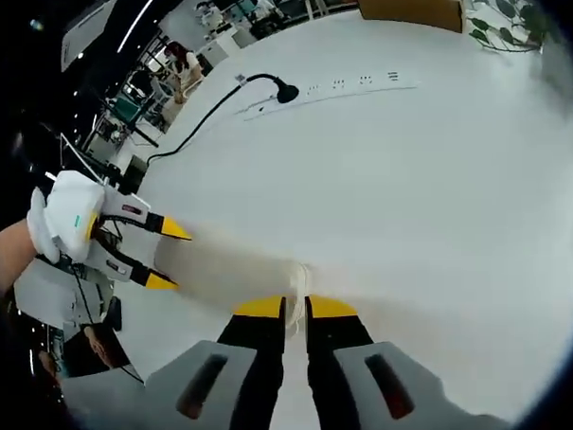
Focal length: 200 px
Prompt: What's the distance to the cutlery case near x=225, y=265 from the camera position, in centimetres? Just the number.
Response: 22.2

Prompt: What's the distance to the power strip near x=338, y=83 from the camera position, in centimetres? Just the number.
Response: 25.3

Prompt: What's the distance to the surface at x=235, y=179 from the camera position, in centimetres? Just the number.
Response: 27.1

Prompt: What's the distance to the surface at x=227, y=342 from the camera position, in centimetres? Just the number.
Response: 6.4

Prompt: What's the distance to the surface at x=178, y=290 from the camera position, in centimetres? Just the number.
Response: 25.0

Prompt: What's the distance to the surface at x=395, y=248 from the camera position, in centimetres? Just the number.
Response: 14.5

